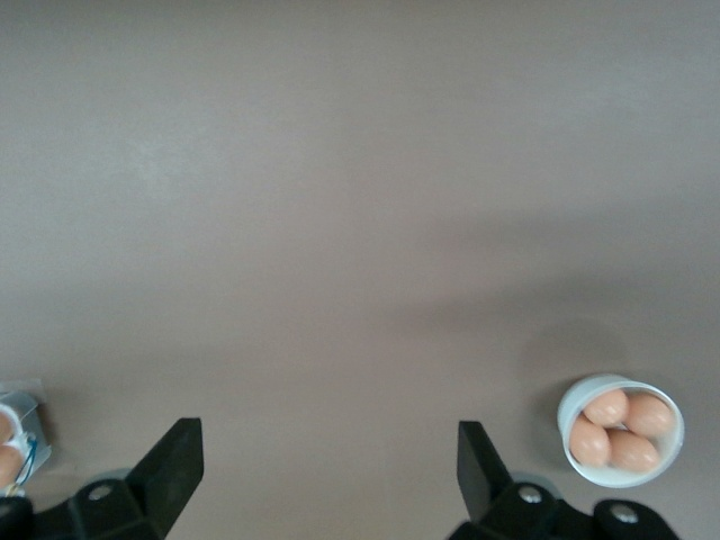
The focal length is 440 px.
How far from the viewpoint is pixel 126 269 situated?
46.0 centimetres

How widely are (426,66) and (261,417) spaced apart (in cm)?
41.0

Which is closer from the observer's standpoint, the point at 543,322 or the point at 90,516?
the point at 90,516

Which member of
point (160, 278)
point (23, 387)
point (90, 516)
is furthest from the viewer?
point (23, 387)

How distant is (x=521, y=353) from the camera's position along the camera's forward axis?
18.56 inches

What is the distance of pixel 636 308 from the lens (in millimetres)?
459

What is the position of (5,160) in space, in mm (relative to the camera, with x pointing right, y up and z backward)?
(-364, 113, -439)

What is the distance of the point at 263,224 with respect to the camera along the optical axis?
17.63 inches

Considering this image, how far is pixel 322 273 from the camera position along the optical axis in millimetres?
457

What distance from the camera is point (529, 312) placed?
46.2 centimetres

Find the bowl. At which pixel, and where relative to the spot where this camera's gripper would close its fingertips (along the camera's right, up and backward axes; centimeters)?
[621, 431], offset (28.3, -10.9, -29.0)

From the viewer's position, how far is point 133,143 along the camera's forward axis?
0.433 m

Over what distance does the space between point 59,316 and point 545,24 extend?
58.2cm

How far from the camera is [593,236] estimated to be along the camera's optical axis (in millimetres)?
445

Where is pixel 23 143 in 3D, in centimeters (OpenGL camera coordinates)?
(-34.3, 13.0, -43.5)

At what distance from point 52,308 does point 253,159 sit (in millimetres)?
279

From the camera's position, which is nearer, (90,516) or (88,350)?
(90,516)

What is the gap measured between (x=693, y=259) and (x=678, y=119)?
142mm
